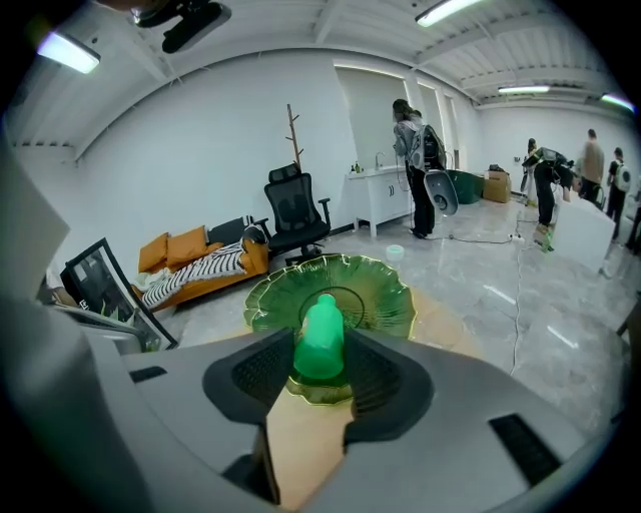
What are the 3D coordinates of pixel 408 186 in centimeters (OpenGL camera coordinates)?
(117.9, 89.9, -173.3)

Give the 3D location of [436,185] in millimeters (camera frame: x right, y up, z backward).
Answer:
(1115, 657, -1154)

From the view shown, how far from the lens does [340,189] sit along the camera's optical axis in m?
1.98

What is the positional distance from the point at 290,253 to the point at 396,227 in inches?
58.71

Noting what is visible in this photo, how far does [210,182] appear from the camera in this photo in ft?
4.81

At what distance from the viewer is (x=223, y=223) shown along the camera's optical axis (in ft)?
5.51

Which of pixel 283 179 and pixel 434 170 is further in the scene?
pixel 283 179

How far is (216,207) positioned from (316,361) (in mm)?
2058

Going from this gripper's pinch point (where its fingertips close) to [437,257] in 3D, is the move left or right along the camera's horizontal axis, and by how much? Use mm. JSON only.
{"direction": "right", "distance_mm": 1136}

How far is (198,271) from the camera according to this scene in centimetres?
126.3

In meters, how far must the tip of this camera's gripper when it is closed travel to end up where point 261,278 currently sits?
1.66

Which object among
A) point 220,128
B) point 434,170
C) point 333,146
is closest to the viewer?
point 434,170

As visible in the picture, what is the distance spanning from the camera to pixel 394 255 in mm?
264

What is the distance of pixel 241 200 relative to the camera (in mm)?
1670

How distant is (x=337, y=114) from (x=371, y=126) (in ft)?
1.79

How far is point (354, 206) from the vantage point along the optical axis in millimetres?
2049

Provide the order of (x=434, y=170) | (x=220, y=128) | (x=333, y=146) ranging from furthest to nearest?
(x=333, y=146), (x=220, y=128), (x=434, y=170)

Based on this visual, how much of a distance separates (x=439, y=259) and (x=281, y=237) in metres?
1.46

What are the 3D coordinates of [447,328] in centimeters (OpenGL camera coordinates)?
(33.3, -19.1, -30.0)

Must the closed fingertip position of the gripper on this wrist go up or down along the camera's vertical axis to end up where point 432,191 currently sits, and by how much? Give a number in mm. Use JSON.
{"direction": "up", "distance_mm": 660}

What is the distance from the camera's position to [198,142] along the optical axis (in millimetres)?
1231

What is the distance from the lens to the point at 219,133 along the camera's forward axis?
1277 millimetres

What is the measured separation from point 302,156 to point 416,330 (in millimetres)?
2010

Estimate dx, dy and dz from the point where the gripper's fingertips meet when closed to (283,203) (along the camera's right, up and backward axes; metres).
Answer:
(-0.365, 0.595, -1.434)

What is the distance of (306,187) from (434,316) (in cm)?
155.2

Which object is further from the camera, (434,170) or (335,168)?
(335,168)

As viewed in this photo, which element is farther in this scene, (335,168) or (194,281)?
(335,168)
